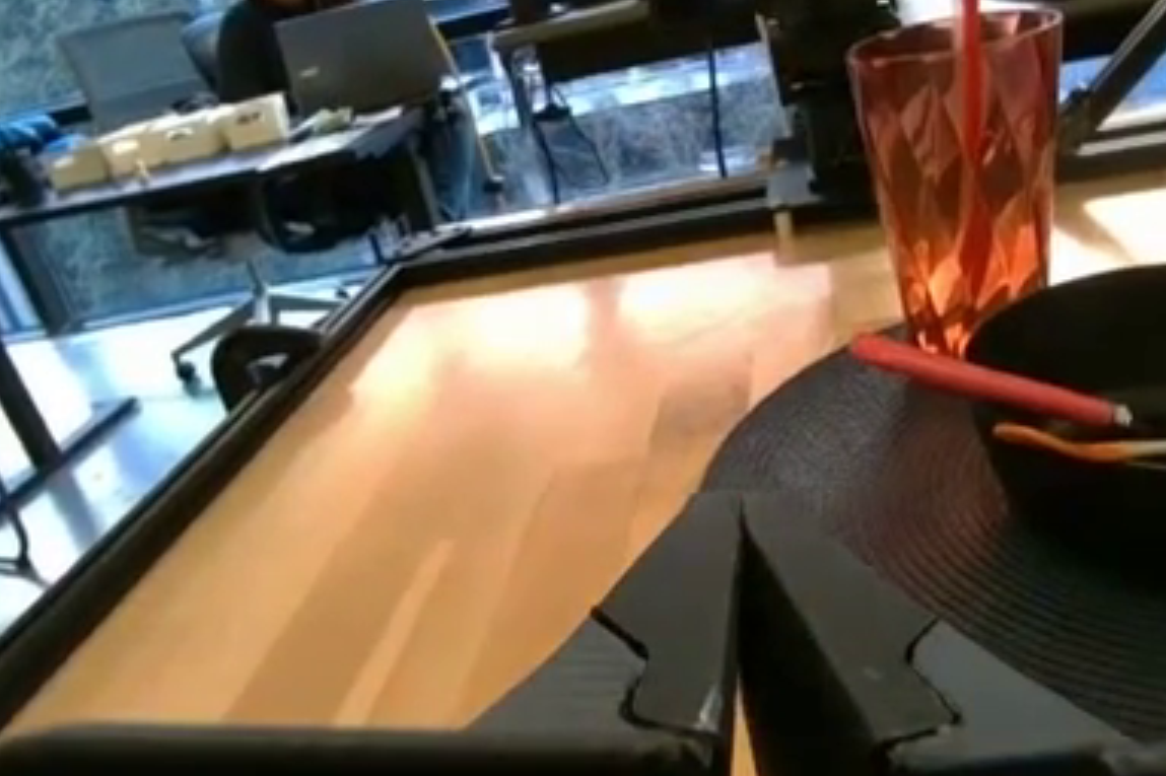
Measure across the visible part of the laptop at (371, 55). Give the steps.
True span ≈ 34.5 cm
Opposite edges: (291, 73), (437, 42)
Apparent span = √((437 - 291)² + (73 - 42)²) = 149 px
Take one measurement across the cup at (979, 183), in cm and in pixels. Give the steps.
True span ≈ 7.5 cm
Opposite edges: (877, 201), (1051, 172)
Apparent span = √((1051 - 877)² + (201 - 172)²) = 176 px
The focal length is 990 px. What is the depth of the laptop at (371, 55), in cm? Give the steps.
Distance = focal length · true span / apparent span = 990 · 34.5 / 149 = 229.2 cm
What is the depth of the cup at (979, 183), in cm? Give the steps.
Distance = focal length · true span / apparent span = 990 · 7.5 / 176 = 42.2 cm
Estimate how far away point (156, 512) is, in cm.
50.4
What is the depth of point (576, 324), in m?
0.66
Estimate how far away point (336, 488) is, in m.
0.52
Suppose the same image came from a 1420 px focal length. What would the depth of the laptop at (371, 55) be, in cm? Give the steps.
Distance = focal length · true span / apparent span = 1420 · 34.5 / 149 = 328.8 cm
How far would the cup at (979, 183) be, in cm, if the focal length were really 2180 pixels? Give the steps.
Distance = focal length · true span / apparent span = 2180 · 7.5 / 176 = 92.9 cm
